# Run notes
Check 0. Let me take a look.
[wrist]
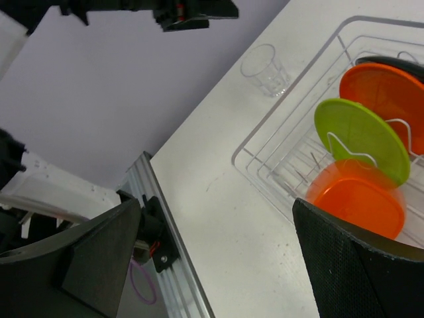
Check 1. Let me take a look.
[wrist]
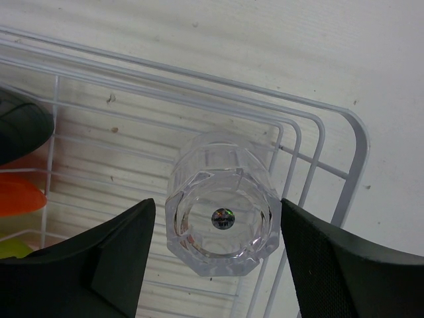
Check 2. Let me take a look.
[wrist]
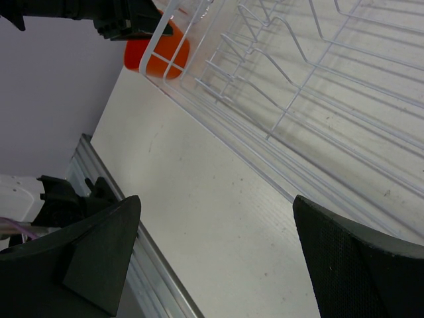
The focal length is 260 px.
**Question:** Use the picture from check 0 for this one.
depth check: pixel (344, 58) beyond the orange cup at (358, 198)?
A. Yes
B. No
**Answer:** A

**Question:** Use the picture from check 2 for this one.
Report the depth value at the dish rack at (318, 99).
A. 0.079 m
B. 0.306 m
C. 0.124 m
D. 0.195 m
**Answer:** B

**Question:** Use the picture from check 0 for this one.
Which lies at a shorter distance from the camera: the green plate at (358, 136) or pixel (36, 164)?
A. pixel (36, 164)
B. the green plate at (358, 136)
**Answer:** B

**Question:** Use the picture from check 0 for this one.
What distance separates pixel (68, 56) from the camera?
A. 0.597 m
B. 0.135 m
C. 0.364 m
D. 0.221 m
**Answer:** A

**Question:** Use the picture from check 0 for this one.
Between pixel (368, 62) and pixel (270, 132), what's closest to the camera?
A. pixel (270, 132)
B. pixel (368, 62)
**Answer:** B

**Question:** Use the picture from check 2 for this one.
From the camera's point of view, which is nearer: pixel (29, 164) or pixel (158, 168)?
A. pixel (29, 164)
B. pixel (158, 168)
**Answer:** B

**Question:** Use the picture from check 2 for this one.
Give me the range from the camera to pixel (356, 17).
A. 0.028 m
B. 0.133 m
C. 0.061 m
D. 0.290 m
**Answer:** D

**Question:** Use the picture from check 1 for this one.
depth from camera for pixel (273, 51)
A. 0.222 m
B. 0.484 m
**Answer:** A

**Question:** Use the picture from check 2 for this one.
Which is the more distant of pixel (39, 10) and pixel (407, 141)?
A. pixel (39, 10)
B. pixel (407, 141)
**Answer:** A

